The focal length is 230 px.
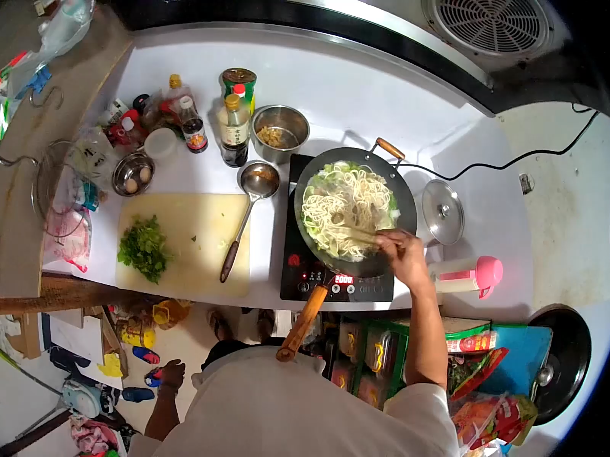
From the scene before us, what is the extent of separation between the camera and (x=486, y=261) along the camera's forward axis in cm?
50.6

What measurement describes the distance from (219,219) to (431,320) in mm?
590

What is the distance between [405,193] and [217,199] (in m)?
0.544

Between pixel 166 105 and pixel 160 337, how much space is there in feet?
4.271

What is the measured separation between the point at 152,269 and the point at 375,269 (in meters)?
0.614

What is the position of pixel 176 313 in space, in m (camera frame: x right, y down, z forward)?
(-0.699, 0.478, 1.100)

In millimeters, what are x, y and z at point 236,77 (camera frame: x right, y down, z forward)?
(-171, -412, 518)

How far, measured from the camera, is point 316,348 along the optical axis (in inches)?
46.91

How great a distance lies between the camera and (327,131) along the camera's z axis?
31.55 inches

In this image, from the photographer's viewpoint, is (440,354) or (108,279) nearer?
(440,354)

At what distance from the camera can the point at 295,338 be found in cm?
43.3

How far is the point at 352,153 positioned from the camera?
2.047 feet

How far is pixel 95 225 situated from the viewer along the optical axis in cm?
53.2

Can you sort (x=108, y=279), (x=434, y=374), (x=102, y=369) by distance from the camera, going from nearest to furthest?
(x=434, y=374), (x=108, y=279), (x=102, y=369)

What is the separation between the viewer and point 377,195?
25.24 inches

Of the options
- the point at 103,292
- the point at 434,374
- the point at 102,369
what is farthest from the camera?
the point at 102,369

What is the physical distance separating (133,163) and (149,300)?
29.07 inches

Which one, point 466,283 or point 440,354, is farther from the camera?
point 466,283

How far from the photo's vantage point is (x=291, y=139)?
0.769m

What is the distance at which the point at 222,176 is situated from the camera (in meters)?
0.686

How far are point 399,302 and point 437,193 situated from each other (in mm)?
394

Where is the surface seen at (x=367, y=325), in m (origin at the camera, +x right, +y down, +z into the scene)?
(0.247, 0.368, 0.821)

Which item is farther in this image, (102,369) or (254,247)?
(102,369)
